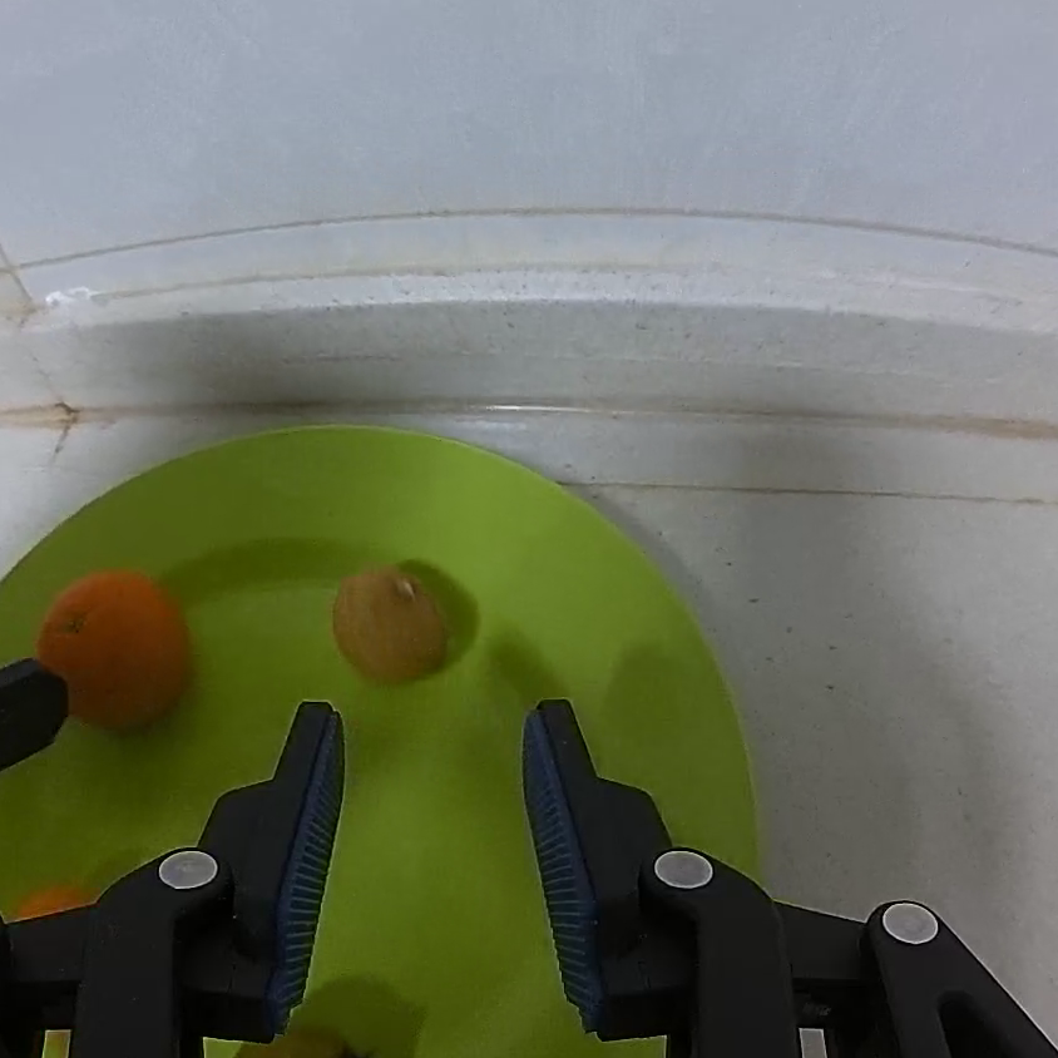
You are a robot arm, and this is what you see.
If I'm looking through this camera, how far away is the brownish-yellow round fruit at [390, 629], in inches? It's 7.1 inches away.
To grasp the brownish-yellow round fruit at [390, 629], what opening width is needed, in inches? Close to 1.0 inches.
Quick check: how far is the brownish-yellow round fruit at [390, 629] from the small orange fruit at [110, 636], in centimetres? Straight line: 6.7 centimetres.
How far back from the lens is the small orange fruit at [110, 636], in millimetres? Roughly 172 millimetres from the viewpoint.
